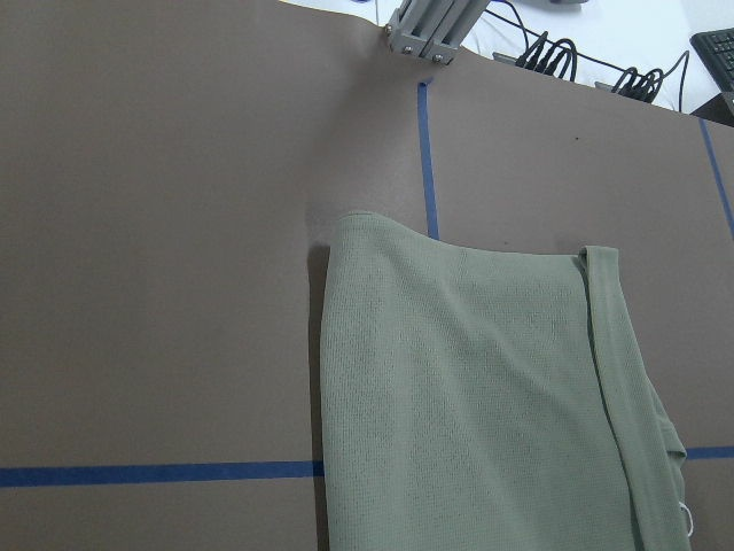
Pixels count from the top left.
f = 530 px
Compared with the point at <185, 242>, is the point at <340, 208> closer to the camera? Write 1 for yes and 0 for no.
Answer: 0
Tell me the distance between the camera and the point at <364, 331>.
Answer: About 15.4 in.
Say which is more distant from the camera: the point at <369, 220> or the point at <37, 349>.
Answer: That's the point at <369, 220>.
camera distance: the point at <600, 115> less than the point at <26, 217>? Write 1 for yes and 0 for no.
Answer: 0
